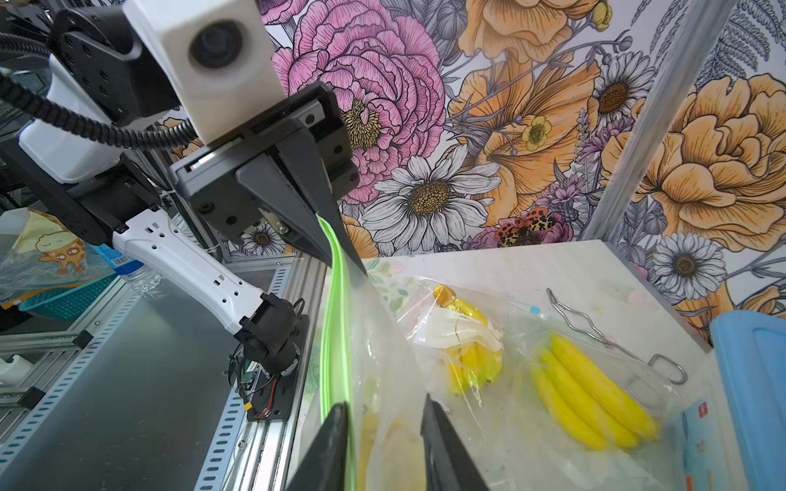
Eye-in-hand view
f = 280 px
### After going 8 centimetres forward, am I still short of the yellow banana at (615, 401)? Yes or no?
Yes.

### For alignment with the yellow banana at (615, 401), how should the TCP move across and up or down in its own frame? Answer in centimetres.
Right: 30.0 centimetres, then down: 23.2 centimetres.

